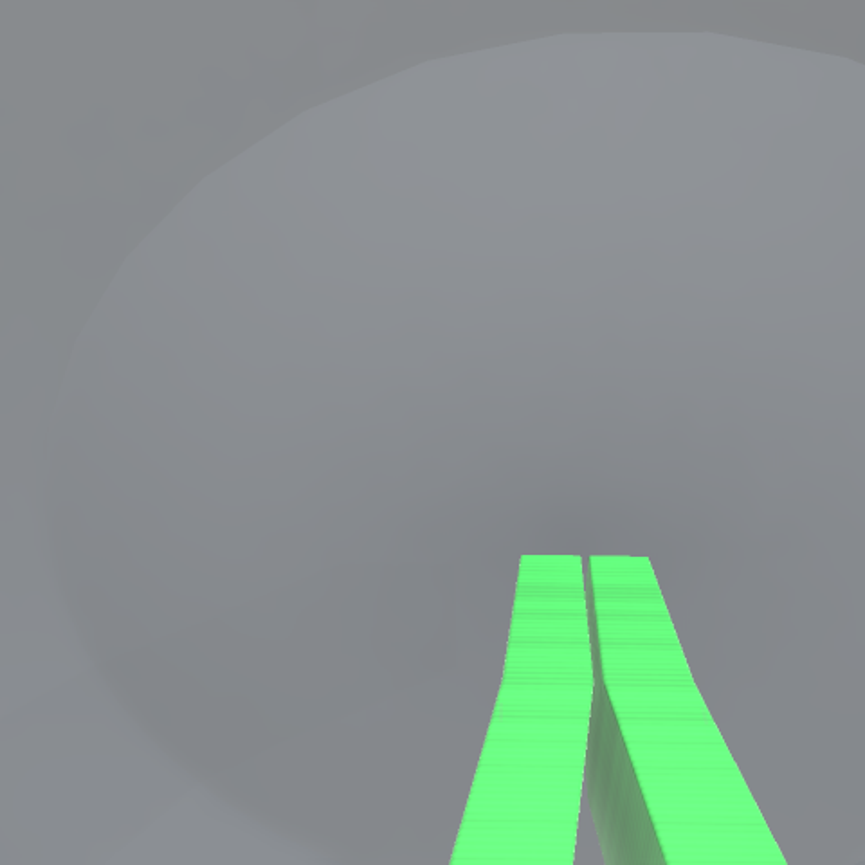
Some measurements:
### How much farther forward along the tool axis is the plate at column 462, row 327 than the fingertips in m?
0.014 m.

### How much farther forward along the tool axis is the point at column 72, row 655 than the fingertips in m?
0.014 m.

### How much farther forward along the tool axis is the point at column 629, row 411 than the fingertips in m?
0.013 m.

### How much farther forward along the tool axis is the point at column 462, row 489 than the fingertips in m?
0.014 m.

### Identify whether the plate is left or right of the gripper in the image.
Left, no doubt.

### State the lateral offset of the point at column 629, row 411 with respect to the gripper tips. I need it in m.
Close to 0.006 m right.

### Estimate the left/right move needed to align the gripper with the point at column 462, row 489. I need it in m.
Something like 0.014 m left.

